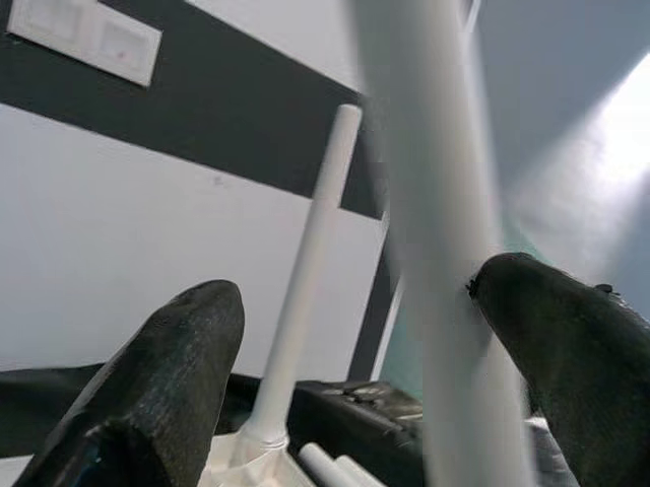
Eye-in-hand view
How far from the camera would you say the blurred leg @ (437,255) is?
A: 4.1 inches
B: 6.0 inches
A: 4.1 inches
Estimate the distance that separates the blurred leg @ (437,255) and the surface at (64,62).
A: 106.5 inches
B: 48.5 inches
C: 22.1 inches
C: 22.1 inches
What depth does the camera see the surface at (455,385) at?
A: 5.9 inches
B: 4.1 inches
B: 4.1 inches
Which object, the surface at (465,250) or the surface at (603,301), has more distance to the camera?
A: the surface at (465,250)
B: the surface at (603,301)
A: the surface at (465,250)
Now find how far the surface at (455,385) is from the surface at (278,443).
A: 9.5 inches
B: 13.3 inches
B: 13.3 inches
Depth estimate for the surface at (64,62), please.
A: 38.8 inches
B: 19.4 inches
B: 19.4 inches
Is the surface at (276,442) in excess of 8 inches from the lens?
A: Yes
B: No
A: Yes
